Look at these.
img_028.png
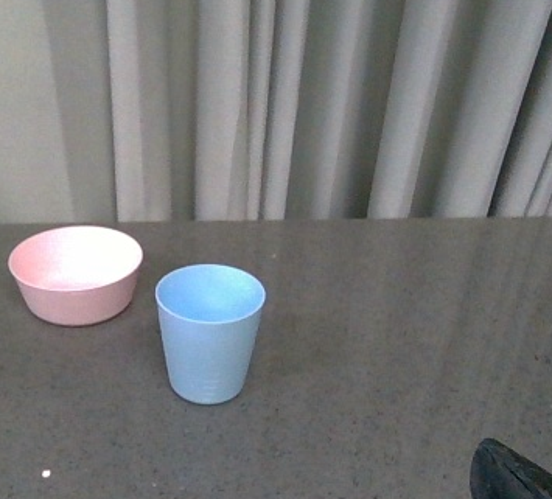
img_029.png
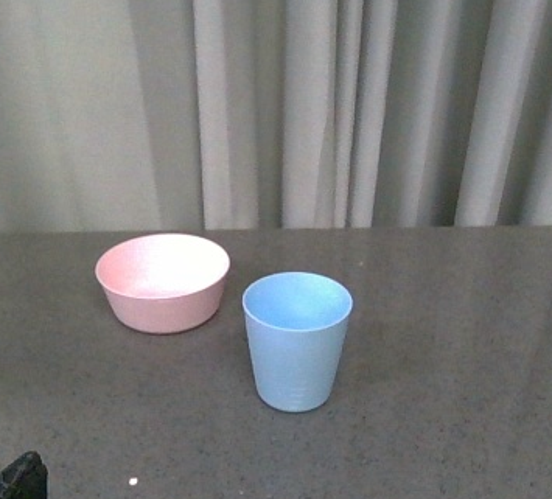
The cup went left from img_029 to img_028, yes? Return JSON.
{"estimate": "yes"}
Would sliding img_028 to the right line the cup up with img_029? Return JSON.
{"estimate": "yes"}
